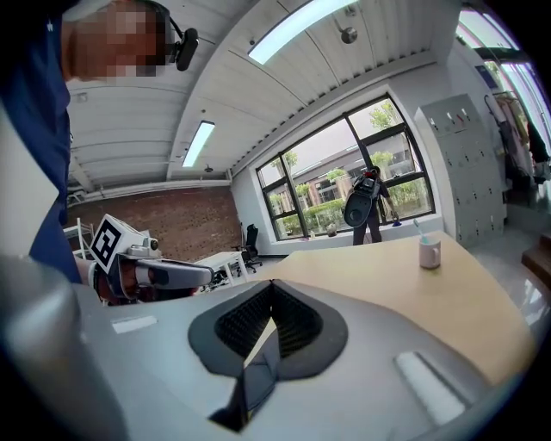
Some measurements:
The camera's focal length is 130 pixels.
Q: The surface at <335, 119> is it farther from camera than the surface at <312, 145>?
A: No.
Q: Which is closer to the camera if you compare the surface at <212, 155> and the surface at <380, 151>? Reply in plain English.
A: In the comparison between the surface at <212, 155> and the surface at <380, 151>, the closer to the camera is the surface at <380, 151>.
Q: Looking at this photo, what's the depth of the surface at <202, 159>? Answer in metres. Reply in plain English.
A: From where the picture was taken, the surface at <202, 159> is about 2.58 meters away.
Q: How far apart, point to point, are the surface at <312, 145> and the surface at <335, 119>? Answer in metres. Reply in plain English.
A: The 3D distance between the surface at <312, 145> and the surface at <335, 119> comes to 0.69 meters.
Q: Where along the depth axis is the surface at <236, 143>, counting from the camera? Answer in metres. Reply in plain English.
A: The photo places the surface at <236, 143> at a depth of 2.47 meters.
Q: Please report the distance between the lens and the surface at <182, 185>. Answer in metres. Reply in plain English.
A: The surface at <182, 185> appears at a camera distance of 2.67 meters.
Q: Find the real distance, not the image one, between the surface at <202, 159> and the surface at <236, 143>. Answer in metres. Reply in plain English.
A: The surface at <202, 159> and the surface at <236, 143> sit about 0.87 meters from each other.
Q: In the actual world, the surface at <380, 151> is how far from the surface at <182, 185>? Answer in metres. Reply in plain English.
A: The distance separating the surface at <380, 151> and the surface at <182, 185> is roughly 4.14 meters.
